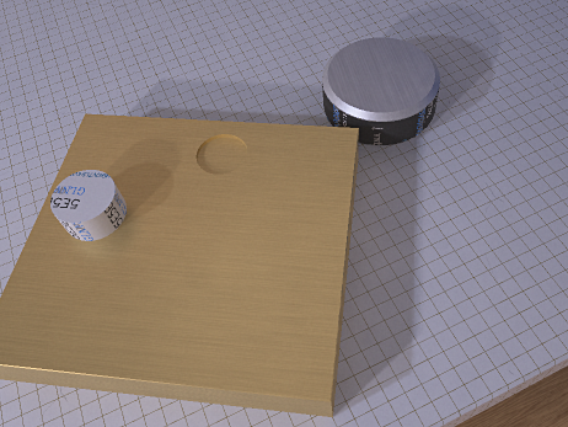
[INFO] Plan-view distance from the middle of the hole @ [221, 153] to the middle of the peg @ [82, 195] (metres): 0.09
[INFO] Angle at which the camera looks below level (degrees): 57
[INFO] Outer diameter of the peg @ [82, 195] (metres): 0.04
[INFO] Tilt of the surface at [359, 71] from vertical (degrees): 90
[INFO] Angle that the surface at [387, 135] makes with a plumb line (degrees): 0
